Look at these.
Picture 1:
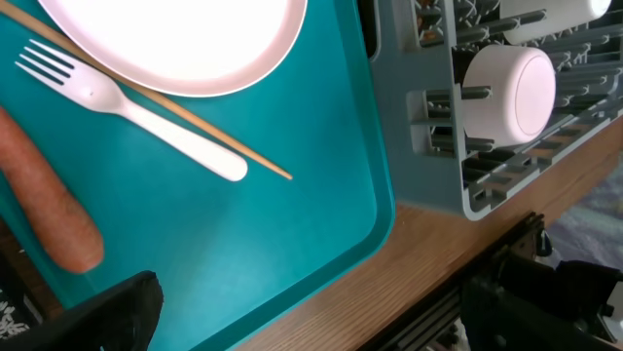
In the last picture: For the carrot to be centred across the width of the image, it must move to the right.
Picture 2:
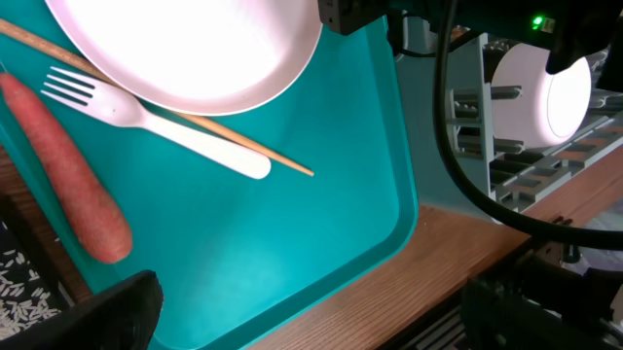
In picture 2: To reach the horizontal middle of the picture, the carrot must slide right.
